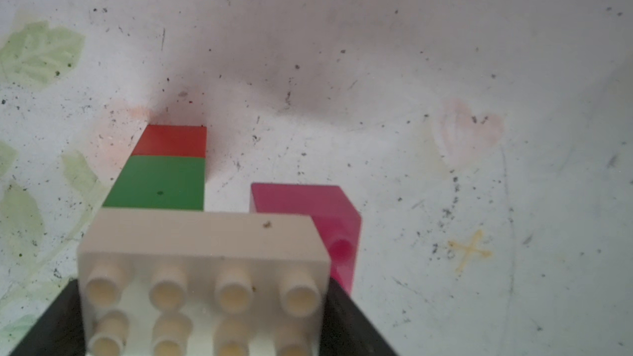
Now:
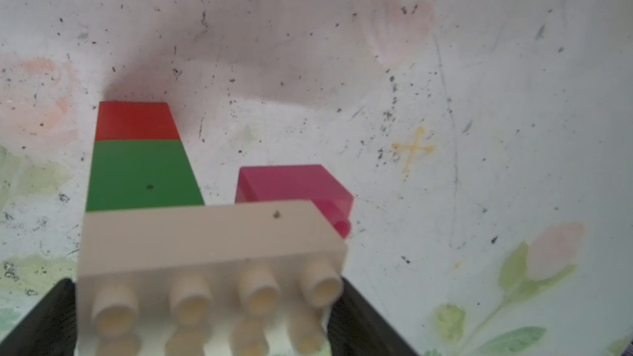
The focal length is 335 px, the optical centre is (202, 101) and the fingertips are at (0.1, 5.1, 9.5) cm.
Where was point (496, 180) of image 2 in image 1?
[555, 300]
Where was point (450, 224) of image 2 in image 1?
[500, 335]
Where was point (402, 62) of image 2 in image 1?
[467, 166]
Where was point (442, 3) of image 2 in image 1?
[512, 118]
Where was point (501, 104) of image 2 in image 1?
[567, 224]
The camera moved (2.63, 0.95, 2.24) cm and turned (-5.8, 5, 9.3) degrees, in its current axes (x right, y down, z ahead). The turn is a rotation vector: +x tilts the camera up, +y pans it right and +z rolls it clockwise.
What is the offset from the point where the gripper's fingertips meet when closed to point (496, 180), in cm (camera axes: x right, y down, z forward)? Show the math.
Same point in image 1: (555, 300)
Lens distortion: small, but non-square pixels can throw off triangulation
Depth by eye: about 19.9 cm
Right of the camera: about 17.6 cm
Down from the camera: about 4.4 cm
From the fingertips = (right, down, depth) - fingertips = (17.6, 4.4, 19.9) - (0.1, 5.1, 9.5) = (17.5, -0.7, 10.4) cm
Between the fingers? no
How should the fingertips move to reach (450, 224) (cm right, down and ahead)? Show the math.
Same point in image 1: (500, 335)
Lens distortion: small
Without the rotation = (500, 335) rotated by (5.8, -5, -9.3) degrees = (464, 232)
Parallax in x = 464 - 450 = 14 px
Pixels from centre = 464 - 202 = 262 px
Depth = (focal length * move right - pixels from centre * move ahead) / parallax = (335 * 2.63 - 262 * 2.24) / 14 = (881.05 - 586.88) / 14 = 294.17 / 14 = 21.0 cm
Right of the camera: about 15.6 cm
Down from the camera: about 7.2 cm
From the fingertips = (right, down, depth) - fingertips = (15.6, 7.2, 21.0) - (0.1, 5.1, 9.5) = (15.5, 2.1, 11.5) cm
Between the fingers? no
